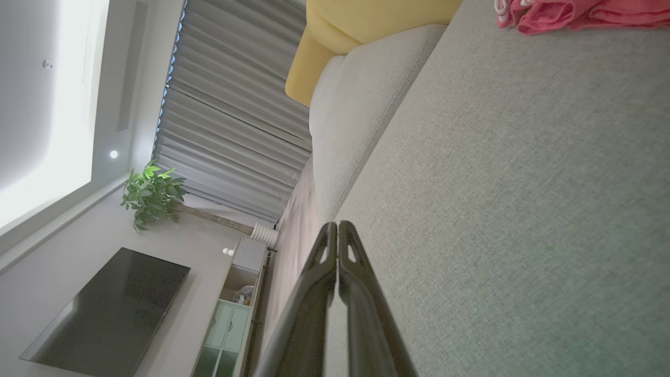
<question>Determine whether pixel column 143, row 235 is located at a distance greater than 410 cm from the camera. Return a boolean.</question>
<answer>false</answer>
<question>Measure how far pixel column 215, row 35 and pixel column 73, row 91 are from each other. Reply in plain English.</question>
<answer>Estimated: 163 cm.</answer>
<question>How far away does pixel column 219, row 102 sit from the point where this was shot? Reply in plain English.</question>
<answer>345 cm or so.</answer>
